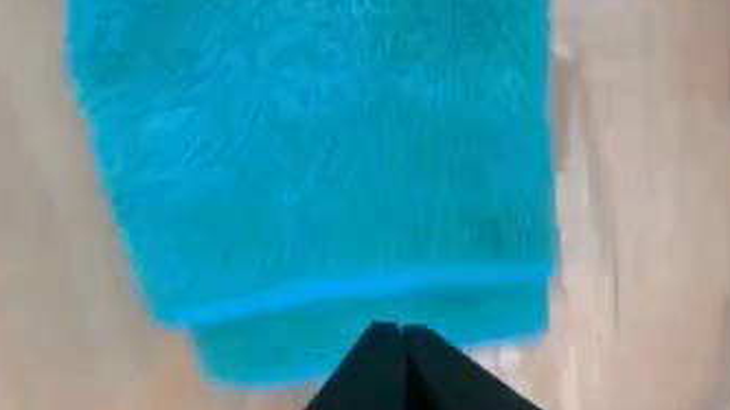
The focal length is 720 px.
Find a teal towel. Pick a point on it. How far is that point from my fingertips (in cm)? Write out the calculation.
Where the fingertips would meet: at (403, 375), depth ≈ 10.9 cm
Teal towel: at (305, 64), depth ≈ 14.0 cm
Ahead = object depth − fingertip depth = 14.0 − 10.9 = 3.1 cm
Right of the fingertips ≈ -1.6 cm
Down from the fingertips ≈ -5.5 cm
Total distance = √(ahead² + right² + down²) = √(3.1² + (-1.6)² + (-5.5)²) = 6.5 cm
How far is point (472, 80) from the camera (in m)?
0.144
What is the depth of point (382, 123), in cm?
14.5
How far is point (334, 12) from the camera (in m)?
0.137
